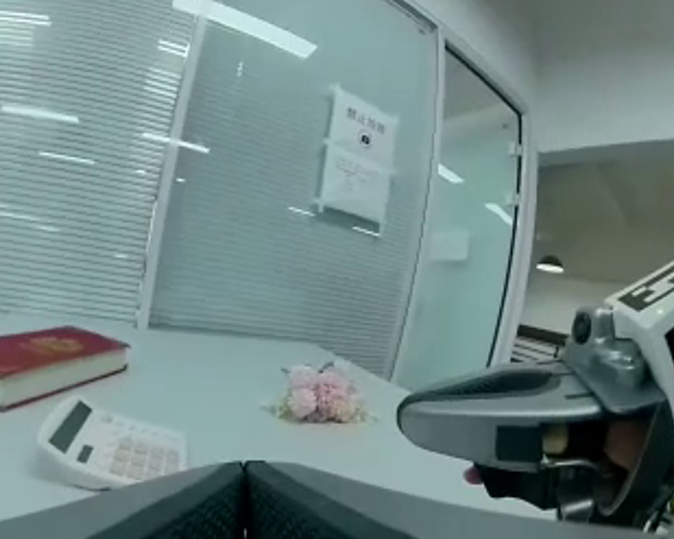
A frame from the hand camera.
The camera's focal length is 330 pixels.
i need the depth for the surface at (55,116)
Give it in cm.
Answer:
Close to 69.3 cm.
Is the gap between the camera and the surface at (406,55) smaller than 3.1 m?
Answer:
Yes
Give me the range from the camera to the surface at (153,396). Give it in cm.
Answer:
Around 44.2 cm.
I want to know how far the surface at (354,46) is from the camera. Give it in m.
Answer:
About 1.336 m from the camera.
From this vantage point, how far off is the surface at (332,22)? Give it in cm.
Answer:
It's 127.1 cm away.
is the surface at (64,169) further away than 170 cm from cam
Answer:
No
